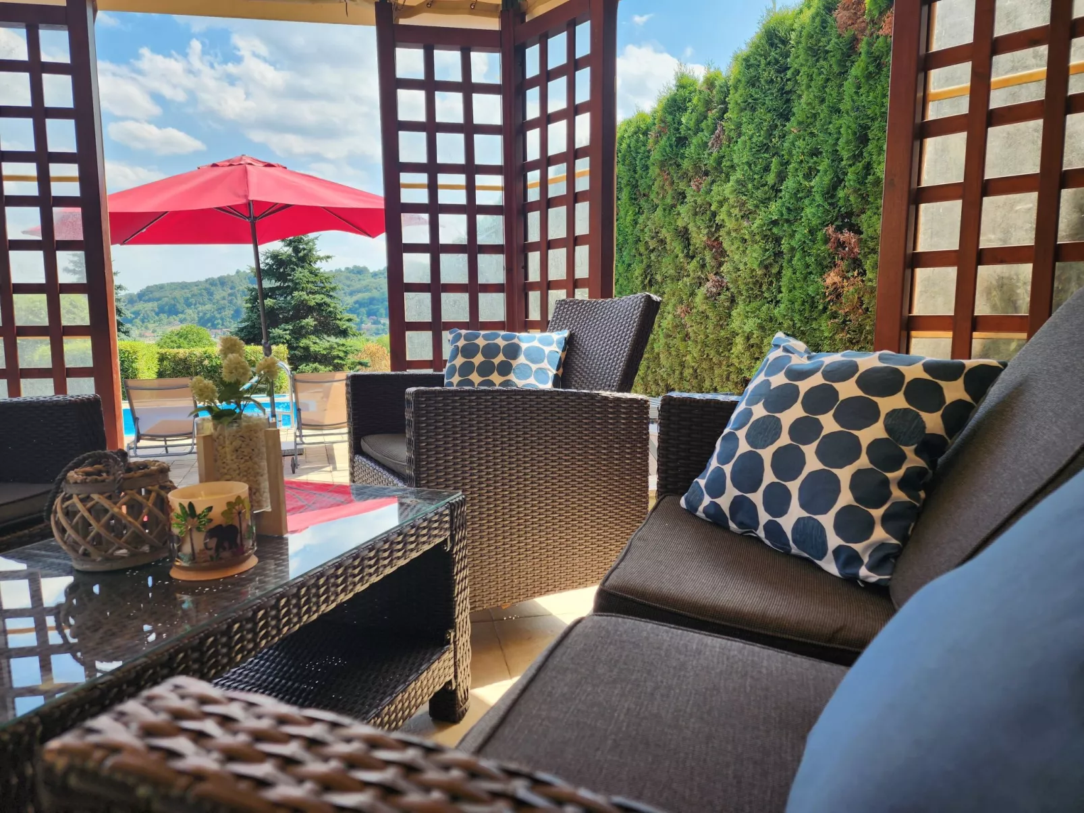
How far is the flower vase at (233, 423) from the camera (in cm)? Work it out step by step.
Edge pixels: (223, 336), (256, 512)
Physical size ≈ 27.8 cm
Size in pixels = sqrt((256 - 223)^2 + (512 - 336)^2) = 179 px
Focal length ≈ 720 px
Distance from the camera = focal length * physical size / size in pixels = 720 * 27.8 / 179 = 111.8 cm
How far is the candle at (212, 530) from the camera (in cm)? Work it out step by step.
Edge pixels: (212, 481), (212, 579)
Physical size ≈ 13.7 cm
Size in pixels = 579 - 481 = 98 px
Distance from the camera = focal length * physical size / size in pixels = 720 * 13.7 / 98 = 100.7 cm
